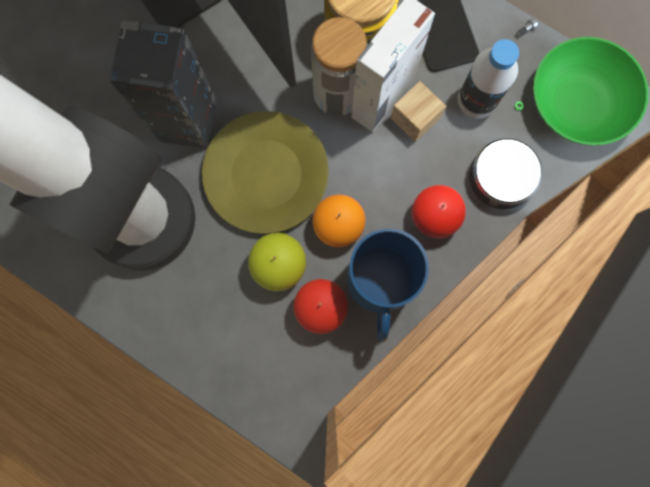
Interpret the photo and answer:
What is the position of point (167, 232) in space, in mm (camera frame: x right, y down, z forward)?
(-192, -13, 771)

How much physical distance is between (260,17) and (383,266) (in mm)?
326

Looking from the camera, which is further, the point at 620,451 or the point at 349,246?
the point at 349,246

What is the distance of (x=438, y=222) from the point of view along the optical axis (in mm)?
749

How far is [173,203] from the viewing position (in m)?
0.777

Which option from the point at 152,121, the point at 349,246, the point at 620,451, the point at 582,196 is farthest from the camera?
the point at 349,246

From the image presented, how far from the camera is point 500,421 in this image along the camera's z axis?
37.0 cm

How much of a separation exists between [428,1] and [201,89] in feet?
1.086

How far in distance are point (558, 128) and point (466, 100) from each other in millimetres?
124

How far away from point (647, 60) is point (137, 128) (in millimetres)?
971

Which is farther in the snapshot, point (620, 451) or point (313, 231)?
point (313, 231)

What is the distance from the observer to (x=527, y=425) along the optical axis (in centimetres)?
33.2

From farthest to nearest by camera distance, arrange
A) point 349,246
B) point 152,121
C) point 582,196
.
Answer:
point 349,246, point 152,121, point 582,196

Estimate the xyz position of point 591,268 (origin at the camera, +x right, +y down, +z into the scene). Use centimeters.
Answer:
(16.1, 1.5, 38.4)

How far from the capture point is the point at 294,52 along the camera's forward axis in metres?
0.845

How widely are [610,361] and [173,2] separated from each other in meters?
0.736

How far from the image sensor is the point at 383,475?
36.5 centimetres

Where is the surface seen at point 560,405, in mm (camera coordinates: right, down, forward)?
(118, 81, 319)

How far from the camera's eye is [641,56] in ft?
4.011

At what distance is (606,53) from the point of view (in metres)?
0.810

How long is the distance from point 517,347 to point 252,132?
52.8 centimetres

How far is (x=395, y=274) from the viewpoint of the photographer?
791mm
